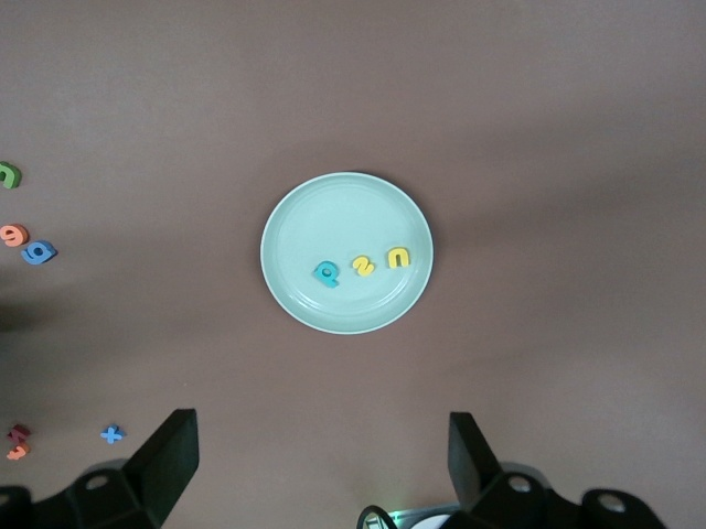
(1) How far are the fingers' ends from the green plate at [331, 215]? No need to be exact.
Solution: 35 centimetres.
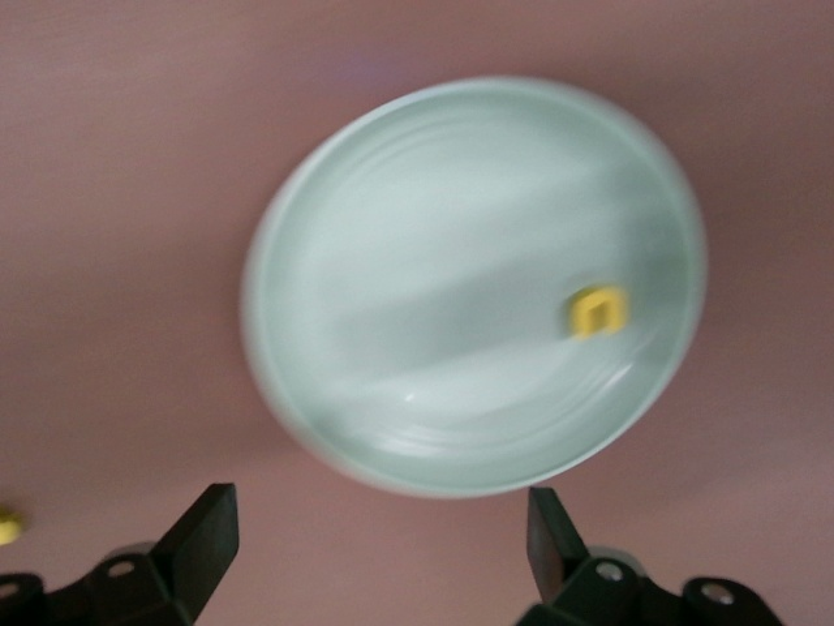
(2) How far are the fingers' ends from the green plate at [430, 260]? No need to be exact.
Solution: 11 centimetres.
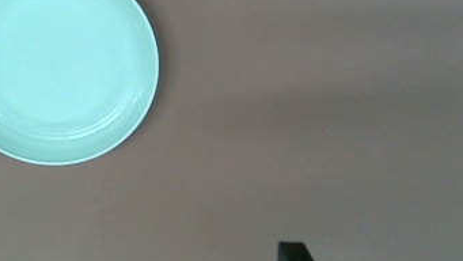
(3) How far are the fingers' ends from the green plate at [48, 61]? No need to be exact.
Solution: 36 centimetres.
